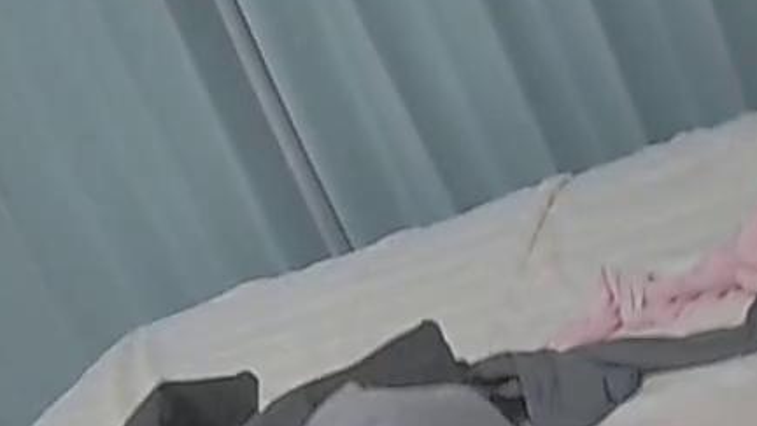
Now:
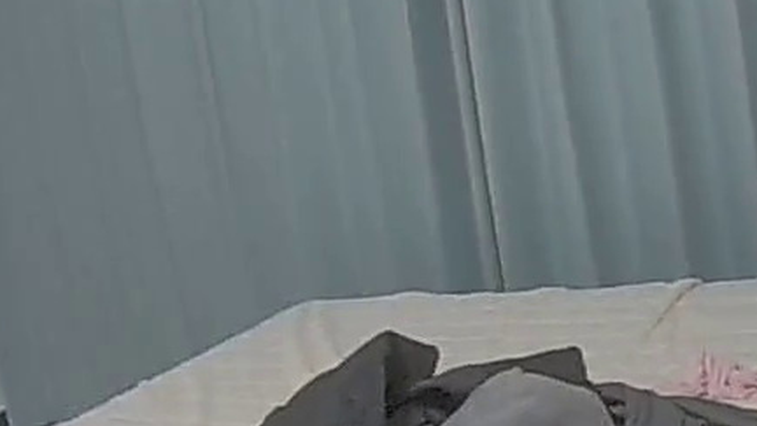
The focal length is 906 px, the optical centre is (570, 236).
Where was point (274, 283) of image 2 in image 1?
[102, 318]
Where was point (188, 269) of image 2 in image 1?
[7, 331]
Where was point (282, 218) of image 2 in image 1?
[87, 243]
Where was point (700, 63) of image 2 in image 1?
out of view
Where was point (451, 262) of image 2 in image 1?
[281, 234]
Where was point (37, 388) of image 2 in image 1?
out of view
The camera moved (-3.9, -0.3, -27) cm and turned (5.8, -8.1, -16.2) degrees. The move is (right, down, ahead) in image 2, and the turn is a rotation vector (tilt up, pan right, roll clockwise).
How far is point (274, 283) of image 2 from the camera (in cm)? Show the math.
In image 1: (102, 318)
Lens distortion: too large to triangulate
Estimated depth ≈ 214.2 cm
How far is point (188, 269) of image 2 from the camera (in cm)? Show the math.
In image 1: (7, 331)
Lens distortion: too large to triangulate
Estimated depth ≈ 220.3 cm
